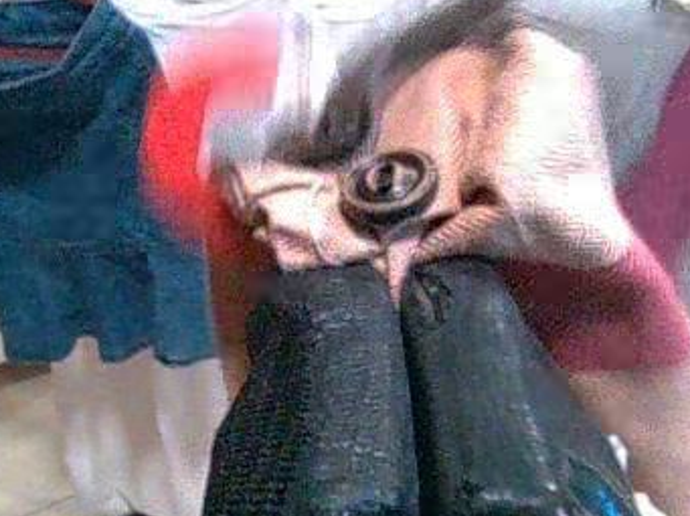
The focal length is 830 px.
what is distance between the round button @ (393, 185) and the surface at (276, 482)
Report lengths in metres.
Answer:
0.040 metres
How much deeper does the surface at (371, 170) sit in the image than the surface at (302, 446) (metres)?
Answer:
0.032 metres
